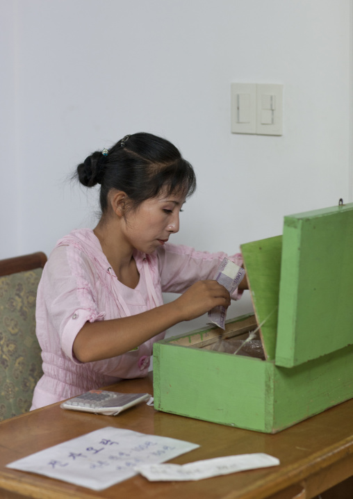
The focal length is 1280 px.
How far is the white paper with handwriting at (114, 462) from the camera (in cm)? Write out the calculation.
Endpoints: (7, 466), (197, 445)
Real size ≈ 31.3 cm
Apparent size = sqrt((197 - 7)^2 + (466 - 445)^2) = 191 px
Depth = focal length * real size / apparent size = 1280 * 31.3 / 191 = 209.8 cm
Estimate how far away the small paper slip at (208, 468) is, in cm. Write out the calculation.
Endpoints: (142, 476), (279, 461)
Real size ≈ 21.9 cm
Apparent size = sqrt((279 - 142)^2 + (476 - 461)^2) = 138 px
Depth = focal length * real size / apparent size = 1280 * 21.9 / 138 = 203.1 cm
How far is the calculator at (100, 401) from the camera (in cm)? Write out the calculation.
Endpoints: (61, 407), (150, 395)
Real size ≈ 16.4 cm
Apparent size = sqrt((150 - 61)^2 + (407 - 395)^2) = 90 px
Depth = focal length * real size / apparent size = 1280 * 16.4 / 90 = 233.2 cm
